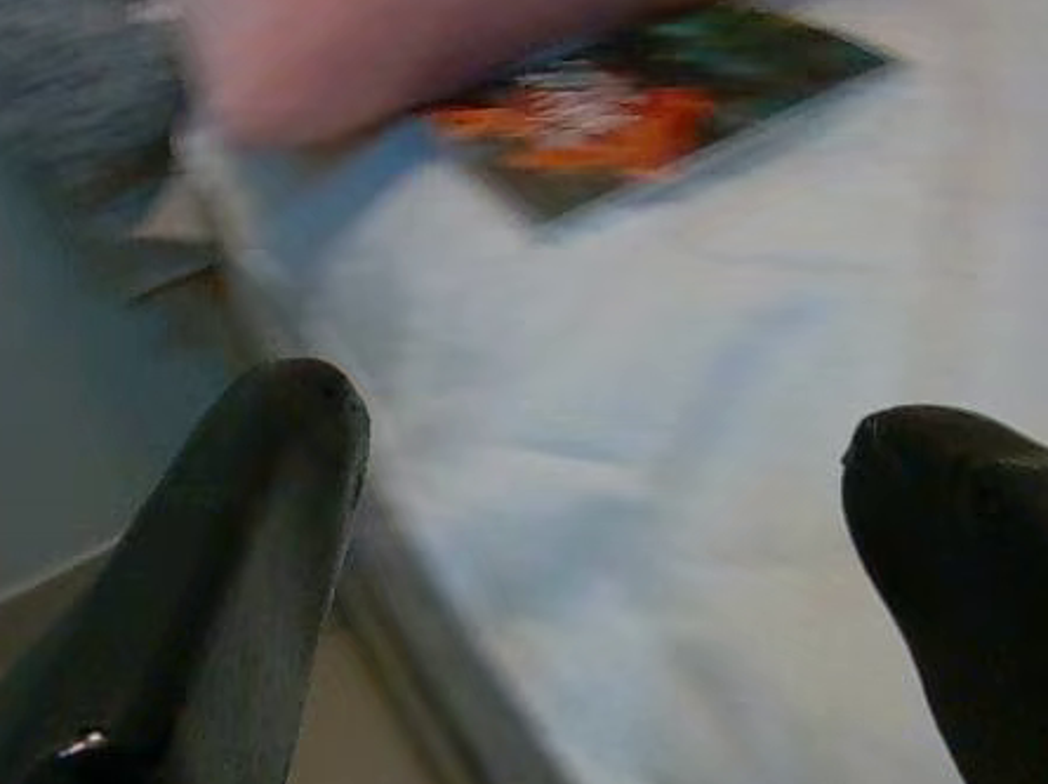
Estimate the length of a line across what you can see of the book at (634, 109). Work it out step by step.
Physical span ≈ 19.3 cm
Opposite edges: (477, 172), (830, 32)
Span in pixels = √((830 − 477)² + (172 − 32)²) = 380 px
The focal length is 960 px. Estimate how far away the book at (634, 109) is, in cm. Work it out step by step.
Distance = focal length × physical span / span in pixels = 960 × 19.3 / 380 = 48.8 cm
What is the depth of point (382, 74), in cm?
47.2
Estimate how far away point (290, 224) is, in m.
0.534
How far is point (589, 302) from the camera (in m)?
0.355
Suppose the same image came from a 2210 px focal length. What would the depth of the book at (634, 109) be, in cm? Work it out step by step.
Distance = focal length × physical span / span in pixels = 2210 × 19.3 / 380 = 112.2 cm
